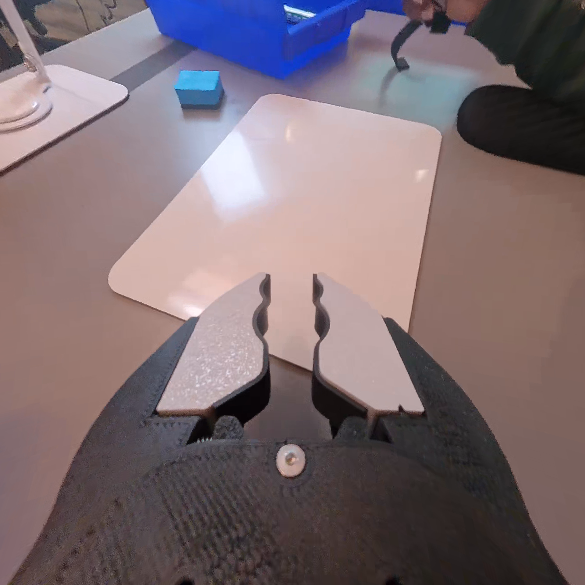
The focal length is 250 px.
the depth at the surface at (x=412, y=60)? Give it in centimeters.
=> 38.2 cm.
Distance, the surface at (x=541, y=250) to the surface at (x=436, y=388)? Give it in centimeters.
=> 23.5 cm.
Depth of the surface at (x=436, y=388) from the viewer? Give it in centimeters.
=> 6.9 cm.
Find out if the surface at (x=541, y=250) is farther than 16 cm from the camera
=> Yes.
